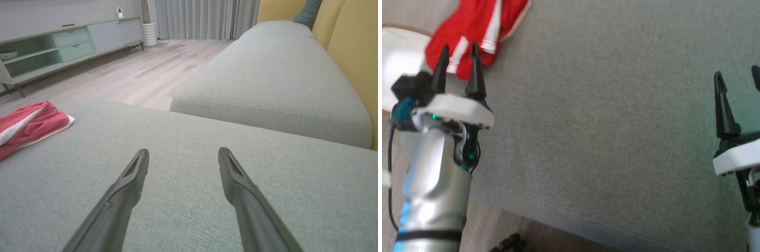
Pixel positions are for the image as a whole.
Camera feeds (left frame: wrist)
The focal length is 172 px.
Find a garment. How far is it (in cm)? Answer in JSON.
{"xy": [16, 135], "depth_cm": 31.5}
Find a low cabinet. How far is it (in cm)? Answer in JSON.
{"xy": [58, 49], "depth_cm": 180.1}
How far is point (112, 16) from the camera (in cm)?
268.1
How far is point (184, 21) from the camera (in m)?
3.417
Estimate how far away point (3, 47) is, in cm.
153.0
